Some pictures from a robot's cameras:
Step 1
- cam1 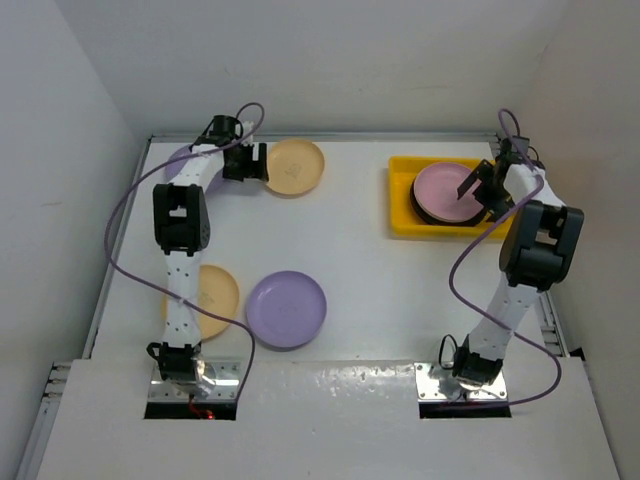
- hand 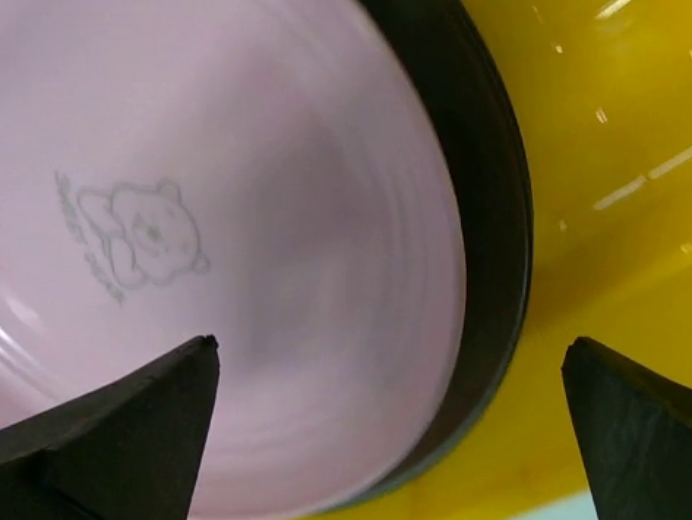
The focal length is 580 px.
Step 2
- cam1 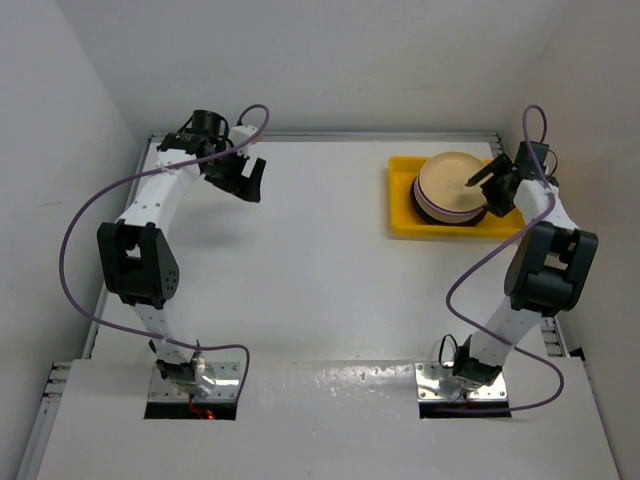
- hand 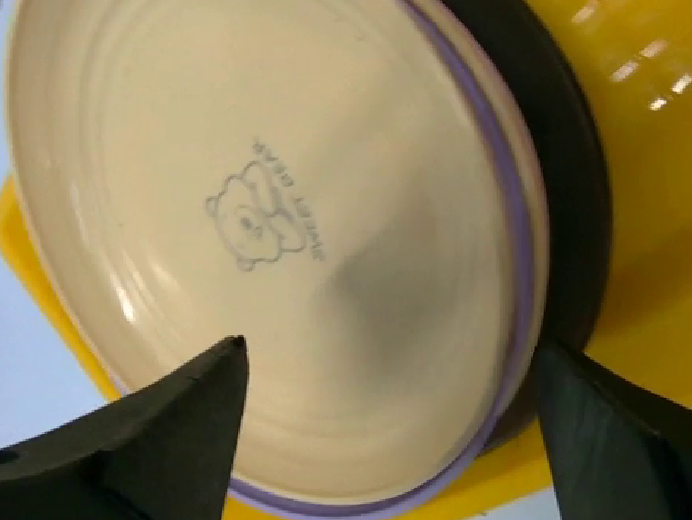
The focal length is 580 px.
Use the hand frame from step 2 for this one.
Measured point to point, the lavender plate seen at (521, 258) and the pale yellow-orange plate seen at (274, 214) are 0.087 meters apart.
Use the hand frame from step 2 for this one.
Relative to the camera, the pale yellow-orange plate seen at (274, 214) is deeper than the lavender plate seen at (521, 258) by 0.048 meters.
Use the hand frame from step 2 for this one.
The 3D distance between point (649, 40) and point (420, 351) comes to 0.132 meters.
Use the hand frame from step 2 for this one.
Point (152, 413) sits 0.096 meters from the camera.
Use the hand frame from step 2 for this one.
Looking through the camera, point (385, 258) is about 0.179 meters away.
